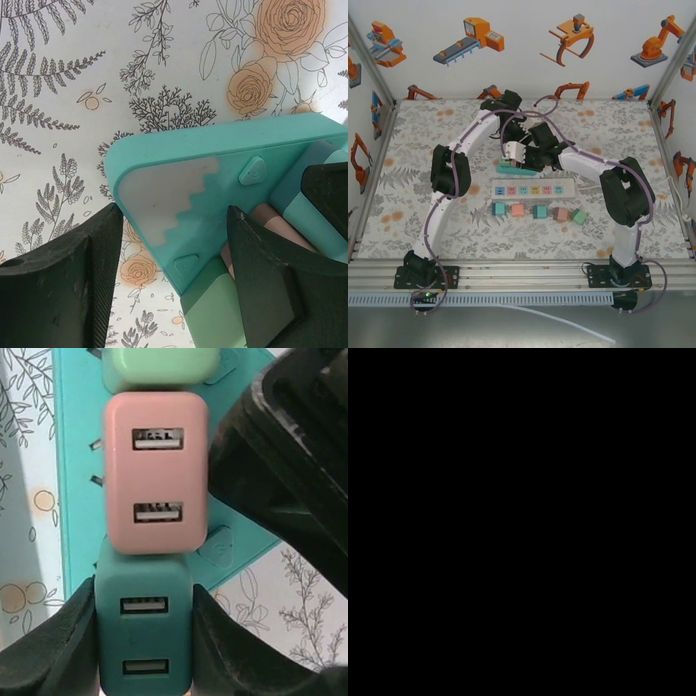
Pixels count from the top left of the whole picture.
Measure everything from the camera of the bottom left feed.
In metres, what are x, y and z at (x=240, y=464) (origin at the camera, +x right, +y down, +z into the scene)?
(0.018, -0.016, 0.121)

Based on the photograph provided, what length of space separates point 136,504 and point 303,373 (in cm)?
5.2

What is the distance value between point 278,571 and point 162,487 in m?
0.136

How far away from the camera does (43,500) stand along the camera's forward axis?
17.7cm

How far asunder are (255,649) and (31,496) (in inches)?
4.67

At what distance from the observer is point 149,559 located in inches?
4.63

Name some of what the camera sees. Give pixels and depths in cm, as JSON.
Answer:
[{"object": "pink plug", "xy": [156, 469], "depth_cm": 10.9}, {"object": "teal power strip", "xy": [72, 436], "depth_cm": 14.3}, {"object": "dark teal plug", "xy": [141, 649], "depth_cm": 11.6}]

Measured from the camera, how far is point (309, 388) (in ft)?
0.241

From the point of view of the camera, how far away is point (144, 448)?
0.356 ft

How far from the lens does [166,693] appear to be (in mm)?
120

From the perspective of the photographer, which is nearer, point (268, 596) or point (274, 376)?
point (274, 376)

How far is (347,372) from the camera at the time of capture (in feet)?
0.223

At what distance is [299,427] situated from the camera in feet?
0.240

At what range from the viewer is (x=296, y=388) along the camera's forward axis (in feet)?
0.240

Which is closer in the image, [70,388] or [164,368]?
[164,368]

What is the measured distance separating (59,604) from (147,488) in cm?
10.0

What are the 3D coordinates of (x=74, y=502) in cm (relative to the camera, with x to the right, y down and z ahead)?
(-3.4, -0.7, 14.9)

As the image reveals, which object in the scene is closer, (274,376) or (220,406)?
(274,376)
